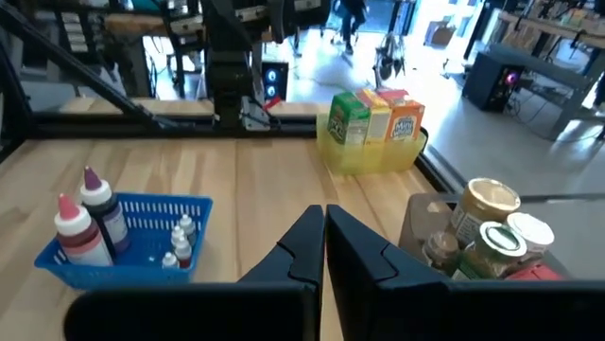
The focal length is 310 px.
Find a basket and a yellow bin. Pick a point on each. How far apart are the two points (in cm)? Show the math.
Basket: at (154, 211), depth: about 39.7 cm
Yellow bin: at (352, 160), depth: about 54.8 cm
Gap across the image: about 28.9 cm
Depth gap = 54.8 - 39.7 = 15.1 cm
Straight-line distance = sqrt(gap across the image^2 + depth gap^2) = sqrt(28.9^2 + 15.1^2) = 32.6 cm
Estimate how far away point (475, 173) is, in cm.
219.7
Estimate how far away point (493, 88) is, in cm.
304.5
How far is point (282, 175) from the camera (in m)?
0.545
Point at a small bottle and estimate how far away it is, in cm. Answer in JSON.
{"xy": [78, 232], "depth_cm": 29.6}
